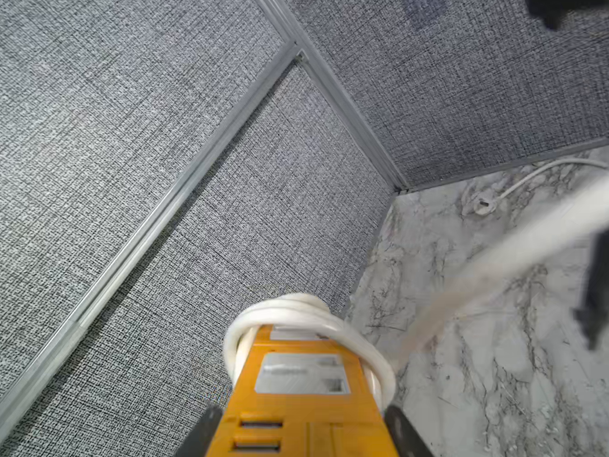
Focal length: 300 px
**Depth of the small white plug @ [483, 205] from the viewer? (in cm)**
65.0 cm

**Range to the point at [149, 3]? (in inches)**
22.2 in

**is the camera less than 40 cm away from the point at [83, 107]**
no

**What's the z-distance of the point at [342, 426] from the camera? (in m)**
0.072 m

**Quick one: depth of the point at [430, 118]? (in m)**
0.757 m

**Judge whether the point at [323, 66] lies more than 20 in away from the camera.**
yes

